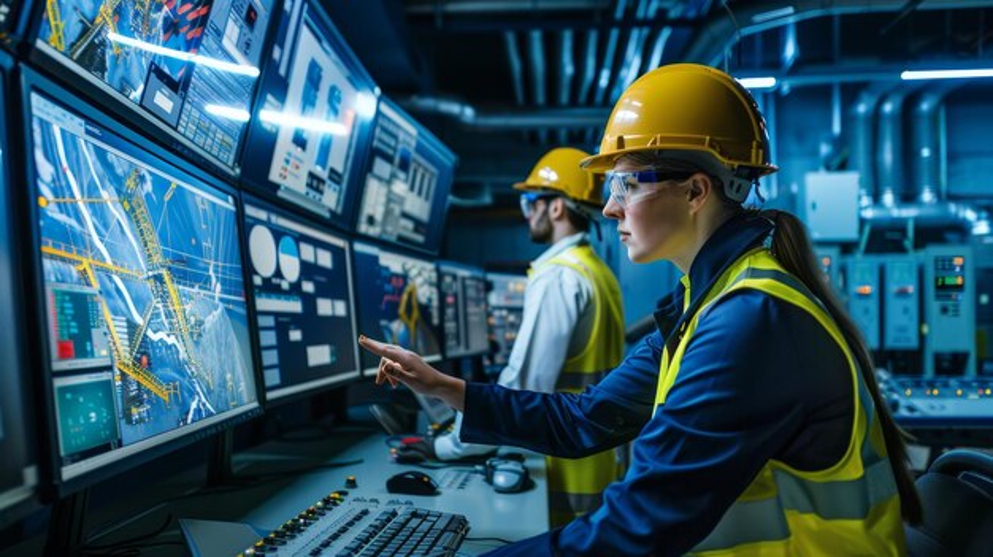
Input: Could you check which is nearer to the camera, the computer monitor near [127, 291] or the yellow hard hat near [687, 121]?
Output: computer monitor
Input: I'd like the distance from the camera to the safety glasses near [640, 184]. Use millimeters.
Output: 1208
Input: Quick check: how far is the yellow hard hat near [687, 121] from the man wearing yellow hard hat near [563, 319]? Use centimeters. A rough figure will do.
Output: 89
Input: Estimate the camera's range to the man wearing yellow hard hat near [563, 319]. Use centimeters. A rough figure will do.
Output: 203
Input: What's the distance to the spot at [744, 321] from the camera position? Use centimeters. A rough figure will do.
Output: 98
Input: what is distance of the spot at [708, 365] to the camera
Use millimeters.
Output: 973
